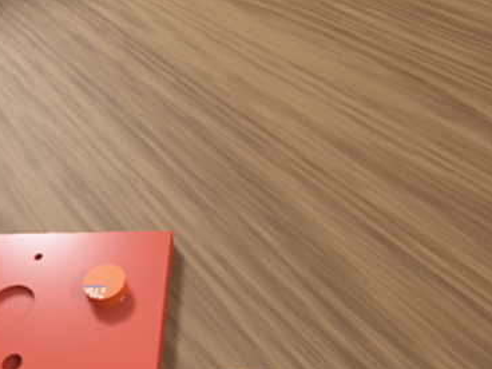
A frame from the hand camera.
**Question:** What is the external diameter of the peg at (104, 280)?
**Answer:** 1.8 centimetres.

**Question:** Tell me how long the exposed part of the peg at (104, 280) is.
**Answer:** 0.7 centimetres.

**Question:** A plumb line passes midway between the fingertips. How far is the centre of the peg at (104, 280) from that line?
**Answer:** 9.7 centimetres.

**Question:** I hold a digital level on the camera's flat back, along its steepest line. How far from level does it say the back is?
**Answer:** 46°.

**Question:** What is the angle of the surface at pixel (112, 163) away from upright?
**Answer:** 90°.

